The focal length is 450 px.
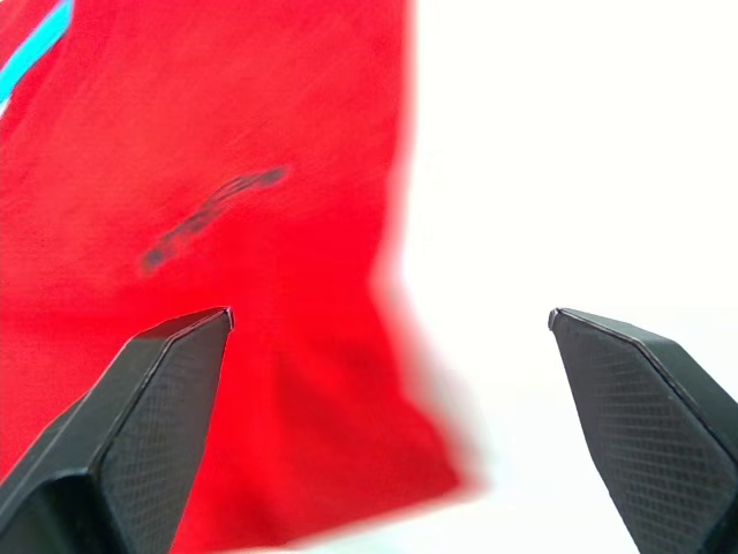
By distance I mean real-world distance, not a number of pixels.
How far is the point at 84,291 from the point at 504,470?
14.1cm

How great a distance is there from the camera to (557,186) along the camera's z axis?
0.437 ft

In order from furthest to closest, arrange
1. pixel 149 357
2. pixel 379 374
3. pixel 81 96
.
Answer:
pixel 81 96
pixel 379 374
pixel 149 357

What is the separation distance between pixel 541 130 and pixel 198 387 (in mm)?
118

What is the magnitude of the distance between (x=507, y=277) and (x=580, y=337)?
1.75 inches

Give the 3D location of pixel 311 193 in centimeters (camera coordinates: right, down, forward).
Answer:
(-1.8, -2.6, 14.6)

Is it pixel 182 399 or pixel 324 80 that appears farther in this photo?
pixel 324 80

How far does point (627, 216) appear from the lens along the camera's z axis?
0.126 meters

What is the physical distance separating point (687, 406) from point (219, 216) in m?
0.126

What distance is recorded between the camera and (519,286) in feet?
0.435

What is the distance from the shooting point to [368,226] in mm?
142

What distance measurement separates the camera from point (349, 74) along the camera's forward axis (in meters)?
0.150

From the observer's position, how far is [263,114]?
15.5cm

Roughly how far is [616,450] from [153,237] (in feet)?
0.457

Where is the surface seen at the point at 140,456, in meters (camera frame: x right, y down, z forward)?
(-0.031, 0.025, 0.061)

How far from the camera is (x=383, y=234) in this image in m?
0.141

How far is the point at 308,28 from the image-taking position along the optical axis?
0.155m

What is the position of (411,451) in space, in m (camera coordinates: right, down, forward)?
(0.011, 0.047, 0.120)

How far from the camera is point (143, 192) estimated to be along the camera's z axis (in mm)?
152

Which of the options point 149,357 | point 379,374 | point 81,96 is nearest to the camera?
point 149,357

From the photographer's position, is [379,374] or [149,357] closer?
[149,357]

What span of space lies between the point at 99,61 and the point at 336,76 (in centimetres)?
9.4

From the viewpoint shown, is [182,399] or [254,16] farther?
[254,16]
